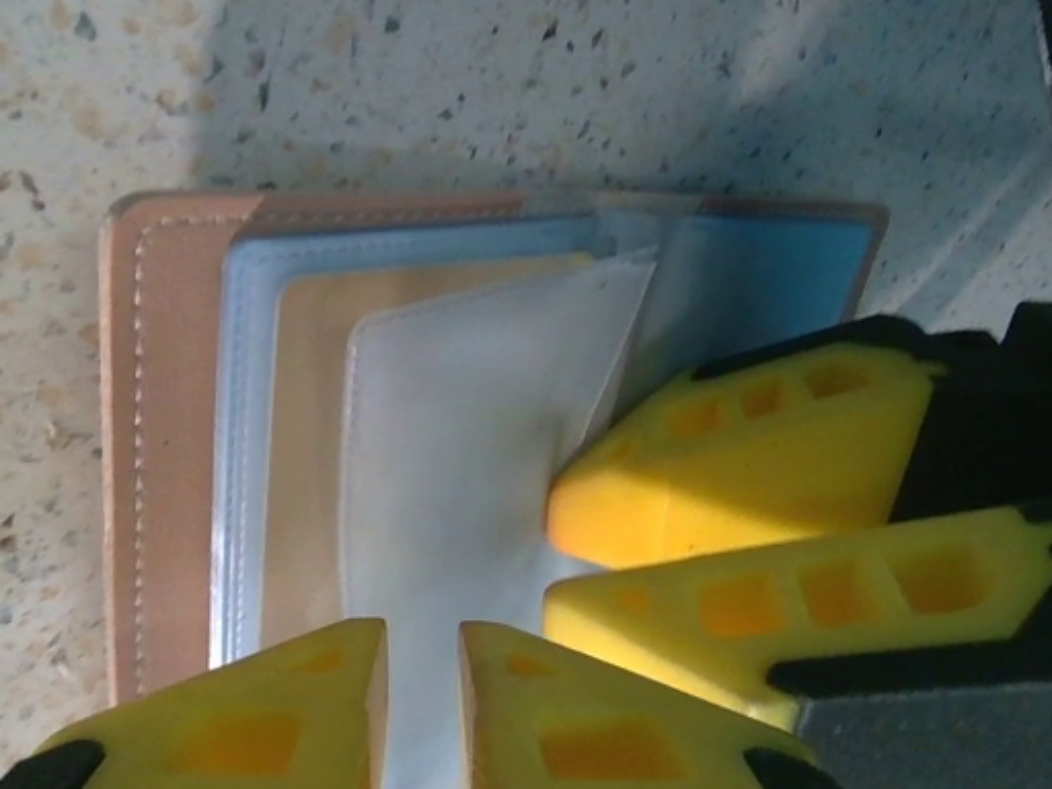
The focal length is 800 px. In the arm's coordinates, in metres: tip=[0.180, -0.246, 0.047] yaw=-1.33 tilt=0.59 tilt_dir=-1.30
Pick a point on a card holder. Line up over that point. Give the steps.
Card holder: at (477, 391)
Where the gripper would land: (302, 527)
Error right in the image ≈ 0.031 m
Error up in the image ≈ 0.014 m
Image right, in the arm's axes = (cos(yaw), sin(yaw)) = (cos(-1.33), sin(-1.33)) = (0.238, -0.971)
Image up, in the arm's axes = (-sin(yaw), cos(yaw)) = (0.971, 0.238)
Move = error right · image right + error up · image up = 0.031 · (0.238, -0.971) + 0.014 · (0.971, 0.238) = (0.021, -0.027) m
Target = tip + move = (0.180, -0.246) + (0.021, -0.027) = (0.201, -0.273) m
Length of the move = √(0.021² + (-0.027)²) = 0.034 m
Lined up before moving (within 0.02 m)? 0.034 ≥ 0.02, so no
